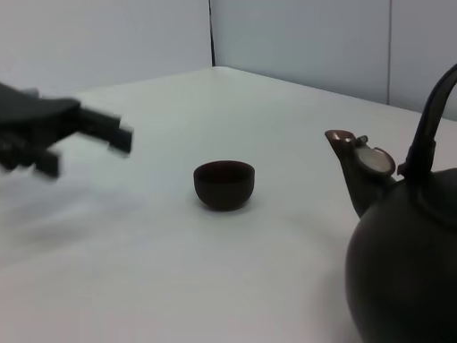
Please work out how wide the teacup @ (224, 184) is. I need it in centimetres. 4.7
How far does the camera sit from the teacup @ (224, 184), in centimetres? 42.4
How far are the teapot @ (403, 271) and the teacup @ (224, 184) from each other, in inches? 8.4
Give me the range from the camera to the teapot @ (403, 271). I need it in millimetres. 216
